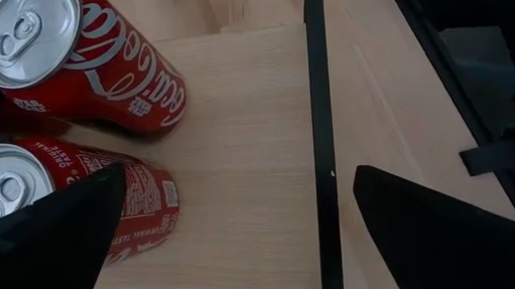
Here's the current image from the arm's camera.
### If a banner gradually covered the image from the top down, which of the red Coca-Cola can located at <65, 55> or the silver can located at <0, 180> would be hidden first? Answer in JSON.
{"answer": "the red Coca-Cola can"}

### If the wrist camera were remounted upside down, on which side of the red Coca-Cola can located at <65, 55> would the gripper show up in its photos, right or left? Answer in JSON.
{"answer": "left"}

